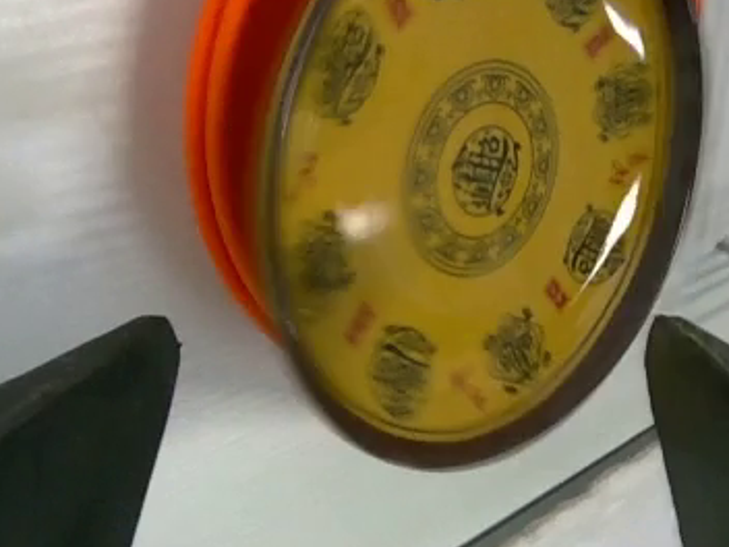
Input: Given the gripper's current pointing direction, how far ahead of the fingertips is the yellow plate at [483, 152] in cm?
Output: 6.2 centimeters.
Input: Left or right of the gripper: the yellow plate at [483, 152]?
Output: Right.
